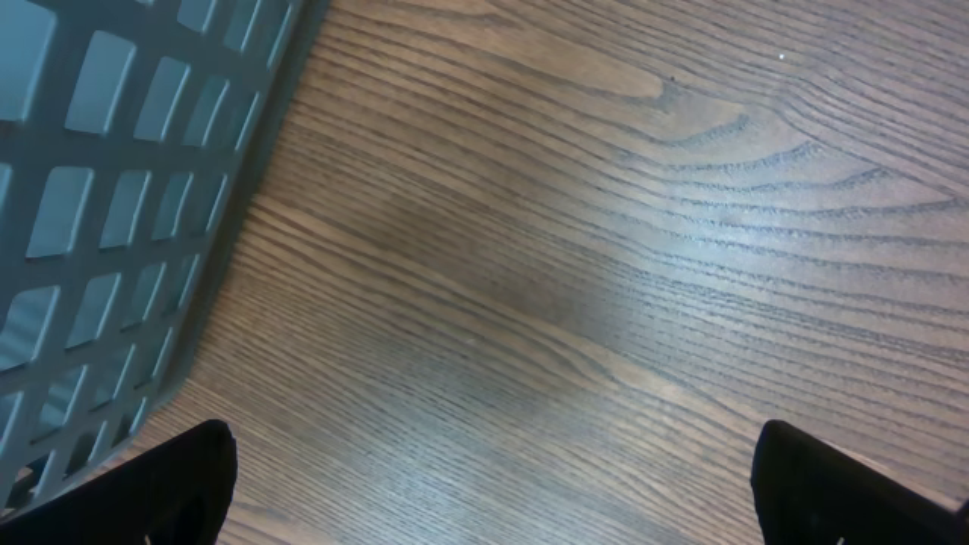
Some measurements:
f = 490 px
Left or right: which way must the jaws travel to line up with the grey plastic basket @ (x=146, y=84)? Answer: left
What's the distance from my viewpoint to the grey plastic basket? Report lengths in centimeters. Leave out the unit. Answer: 14.2
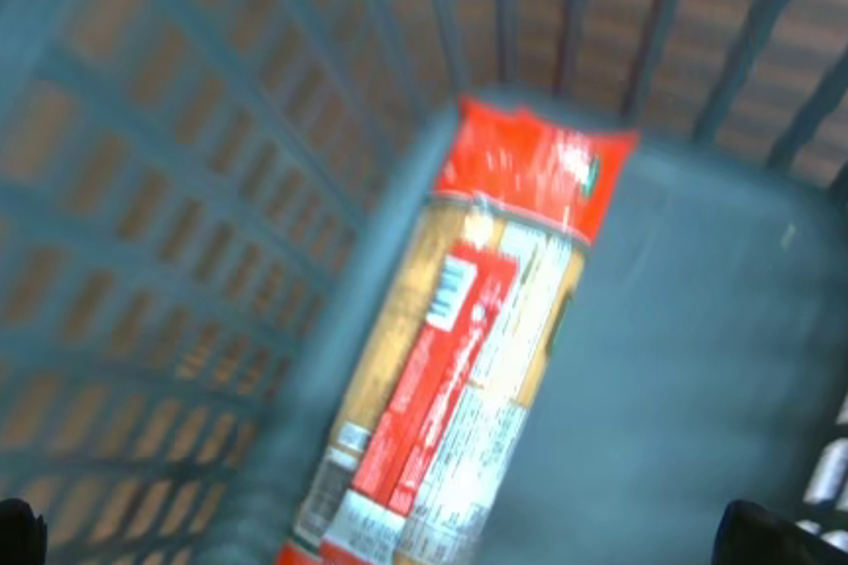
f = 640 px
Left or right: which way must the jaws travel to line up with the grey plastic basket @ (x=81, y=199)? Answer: left
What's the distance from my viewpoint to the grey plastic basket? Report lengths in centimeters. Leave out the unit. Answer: 17.8
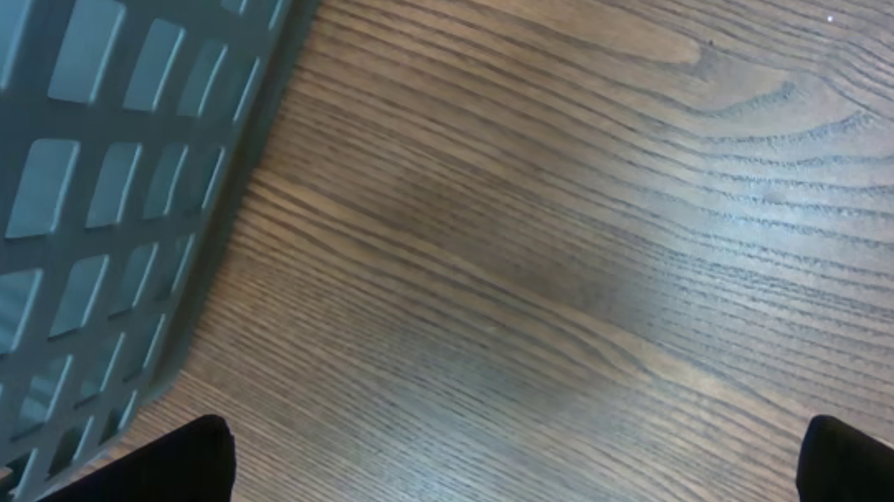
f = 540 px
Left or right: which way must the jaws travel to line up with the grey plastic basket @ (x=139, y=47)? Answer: left
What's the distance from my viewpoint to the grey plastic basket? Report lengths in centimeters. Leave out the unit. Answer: 14.3
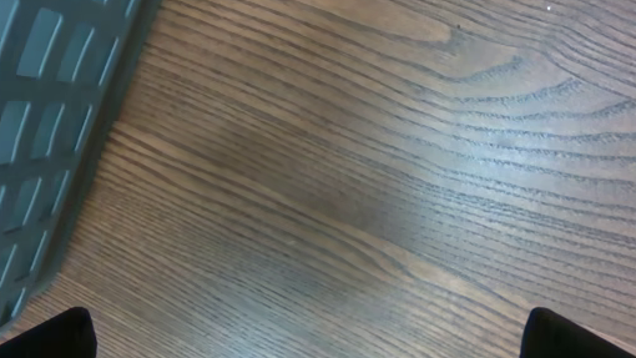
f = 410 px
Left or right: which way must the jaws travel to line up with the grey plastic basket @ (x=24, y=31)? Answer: left
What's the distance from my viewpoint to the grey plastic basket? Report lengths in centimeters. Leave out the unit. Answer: 14.1
